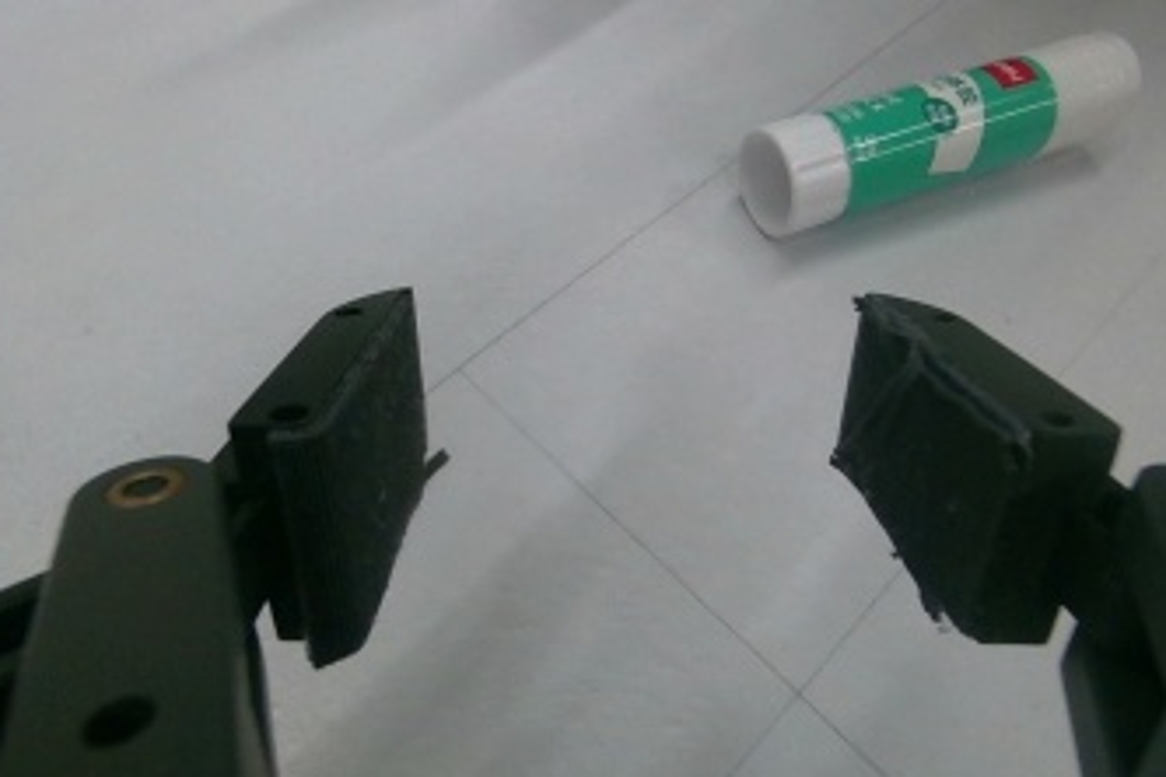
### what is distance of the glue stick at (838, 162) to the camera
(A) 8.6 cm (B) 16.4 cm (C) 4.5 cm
(B)

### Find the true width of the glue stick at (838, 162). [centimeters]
2.3 cm

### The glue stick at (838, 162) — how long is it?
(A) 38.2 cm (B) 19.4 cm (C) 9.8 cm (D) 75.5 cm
(C)

